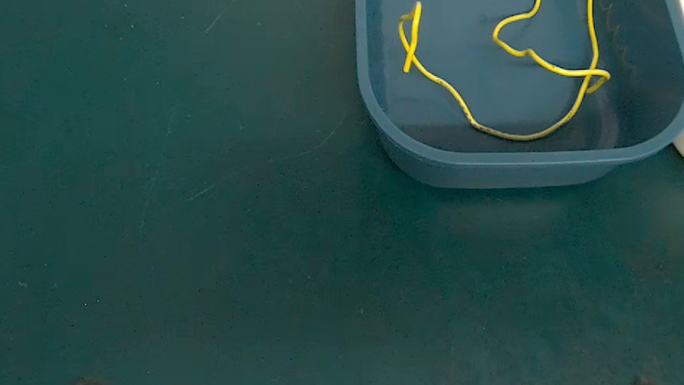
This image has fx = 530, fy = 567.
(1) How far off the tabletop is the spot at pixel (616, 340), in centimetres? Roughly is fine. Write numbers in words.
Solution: zero centimetres
